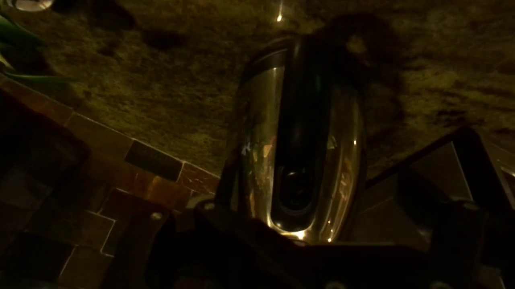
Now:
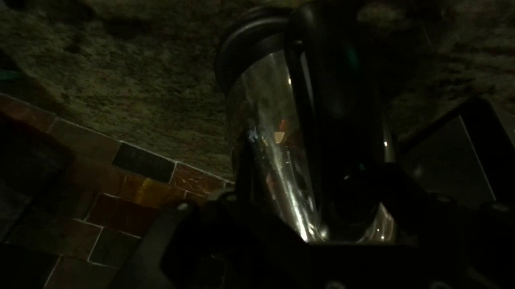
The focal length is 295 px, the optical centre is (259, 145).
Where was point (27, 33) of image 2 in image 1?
[64, 33]
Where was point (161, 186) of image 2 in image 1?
[169, 185]
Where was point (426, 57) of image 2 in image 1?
[429, 90]
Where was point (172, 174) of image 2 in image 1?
[179, 173]
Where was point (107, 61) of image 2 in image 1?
[137, 65]
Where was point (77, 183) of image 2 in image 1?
[92, 177]
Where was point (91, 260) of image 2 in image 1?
[104, 251]
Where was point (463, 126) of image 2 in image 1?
[454, 152]
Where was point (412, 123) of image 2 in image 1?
[409, 144]
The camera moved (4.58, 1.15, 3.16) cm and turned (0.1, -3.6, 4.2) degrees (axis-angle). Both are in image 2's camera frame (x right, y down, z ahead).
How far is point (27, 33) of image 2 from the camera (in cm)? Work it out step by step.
Same point in image 1: (64, 33)
Lens distortion: small
Corrected for the turn = (64, 33) rotated by (-0.1, 3.6, -4.2) degrees = (82, 51)
Shift in x = 82 − 27 = 55 px
Pixels from centre = 82 − 259 = -177 px
Depth = (focal length × move right − pixels from centre × move ahead) / shift = (295 × 4.58 − (-177) × 3.16) / 55 = (1351.1 − (-559.32)) / 55 = 1910.42 / 55 = 34.7 cm
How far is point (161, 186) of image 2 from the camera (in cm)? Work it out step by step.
Same point in image 1: (169, 185)
Lens distortion: small
Corrected for the turn = (169, 185) rotated by (-0.1, 3.6, -4.2) degrees = (192, 191)
Shift in x = 192 − 161 = 31 px
Pixels from centre = 192 − 259 = -67 px
Depth = (focal length × move right − pixels from centre × move ahead) / shift = (295 × 4.58 − (-67) × 3.16) / 31 = (1351.1 − (-211.72)) / 31 = 1562.82 / 31 = 50.4 cm
